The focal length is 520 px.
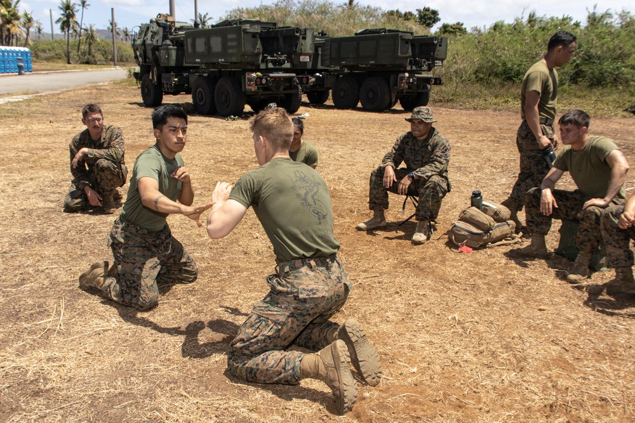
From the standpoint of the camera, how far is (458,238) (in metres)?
5.16

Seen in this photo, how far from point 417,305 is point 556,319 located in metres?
0.98

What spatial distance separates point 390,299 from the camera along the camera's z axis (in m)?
4.07

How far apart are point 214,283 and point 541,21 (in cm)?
2619

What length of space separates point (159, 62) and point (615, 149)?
14.6 m

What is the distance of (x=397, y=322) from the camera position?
3.72 m

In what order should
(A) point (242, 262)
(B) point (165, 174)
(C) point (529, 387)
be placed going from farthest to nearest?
(A) point (242, 262)
(B) point (165, 174)
(C) point (529, 387)

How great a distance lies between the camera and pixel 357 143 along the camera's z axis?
10812 mm

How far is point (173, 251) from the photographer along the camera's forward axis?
4.08m

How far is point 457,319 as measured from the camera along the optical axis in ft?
12.3

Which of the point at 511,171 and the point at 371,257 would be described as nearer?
the point at 371,257

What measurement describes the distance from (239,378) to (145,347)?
0.75 metres

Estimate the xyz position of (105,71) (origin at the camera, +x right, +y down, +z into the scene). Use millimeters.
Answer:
(-17359, -11451, 42875)

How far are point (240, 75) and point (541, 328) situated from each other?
12040mm

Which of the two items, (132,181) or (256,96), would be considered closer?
(132,181)

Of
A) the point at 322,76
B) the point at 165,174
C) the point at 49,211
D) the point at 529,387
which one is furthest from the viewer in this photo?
the point at 322,76

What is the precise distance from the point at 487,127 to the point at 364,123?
3.23 metres

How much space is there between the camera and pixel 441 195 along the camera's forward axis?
530cm

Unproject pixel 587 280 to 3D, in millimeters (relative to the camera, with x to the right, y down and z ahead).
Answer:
(2252, 577, 4359)

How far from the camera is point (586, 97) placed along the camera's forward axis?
717 inches

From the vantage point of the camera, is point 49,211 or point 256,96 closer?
point 49,211

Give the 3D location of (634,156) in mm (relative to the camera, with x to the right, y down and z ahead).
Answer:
(5661, -975, 9336)

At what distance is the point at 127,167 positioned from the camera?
8.19 meters
